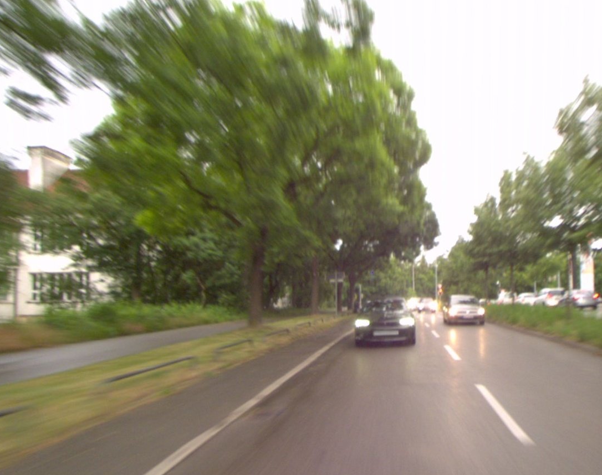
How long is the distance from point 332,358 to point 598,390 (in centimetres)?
702

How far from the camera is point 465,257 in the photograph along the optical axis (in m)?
40.9

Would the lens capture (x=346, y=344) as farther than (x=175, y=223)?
No

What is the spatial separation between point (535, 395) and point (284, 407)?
12.5 feet

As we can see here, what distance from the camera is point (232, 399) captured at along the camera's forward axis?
8.03 m

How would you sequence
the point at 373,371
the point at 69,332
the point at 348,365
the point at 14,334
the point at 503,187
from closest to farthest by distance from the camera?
1. the point at 373,371
2. the point at 348,365
3. the point at 14,334
4. the point at 69,332
5. the point at 503,187

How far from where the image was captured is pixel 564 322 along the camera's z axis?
1550cm

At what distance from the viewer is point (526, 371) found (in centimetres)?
892

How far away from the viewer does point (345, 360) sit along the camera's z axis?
40.2 feet

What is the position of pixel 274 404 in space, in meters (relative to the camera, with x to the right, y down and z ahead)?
(-0.35, 2.57, 7.74)

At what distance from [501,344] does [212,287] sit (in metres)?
21.2

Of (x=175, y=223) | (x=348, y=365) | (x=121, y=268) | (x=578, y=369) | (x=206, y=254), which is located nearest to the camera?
(x=578, y=369)

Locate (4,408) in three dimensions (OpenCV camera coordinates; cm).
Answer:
(-371, 225, 716)

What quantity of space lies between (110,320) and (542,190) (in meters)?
15.4

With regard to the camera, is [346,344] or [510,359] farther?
[346,344]

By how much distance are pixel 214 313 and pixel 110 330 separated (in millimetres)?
9970

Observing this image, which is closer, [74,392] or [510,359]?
[74,392]

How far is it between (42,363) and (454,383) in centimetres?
912

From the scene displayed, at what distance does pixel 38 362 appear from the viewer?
40.7ft

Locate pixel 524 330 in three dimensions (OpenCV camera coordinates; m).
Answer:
(8.22, 3.35, 17.00)

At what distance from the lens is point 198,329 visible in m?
22.1

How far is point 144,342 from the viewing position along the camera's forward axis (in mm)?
16361

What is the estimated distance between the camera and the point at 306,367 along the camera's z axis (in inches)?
433
